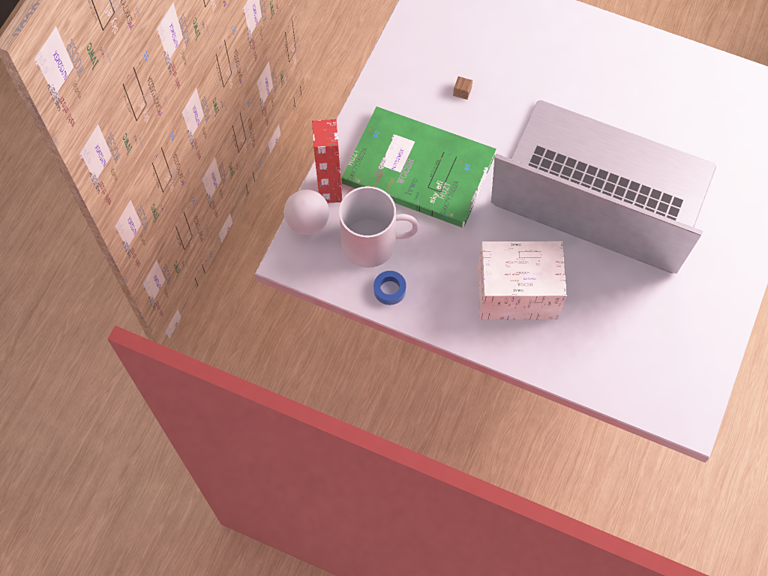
From where this photo was taken, how far away is the box @ x=327, y=160?
(1) 1.2 metres (2) 4.6 metres (3) 2.9 metres (4) 1.8 metres
Answer:
4
Is the point at x=751, y=370 or is the book @ x=420, y=166 the farther one from the camera?
(1) the point at x=751, y=370 (2) the book @ x=420, y=166
Answer:
1
Pick the nearer of the laptop @ x=611, y=174 and the point at x=523, y=396.
(1) the point at x=523, y=396 (2) the laptop @ x=611, y=174
Answer:
2
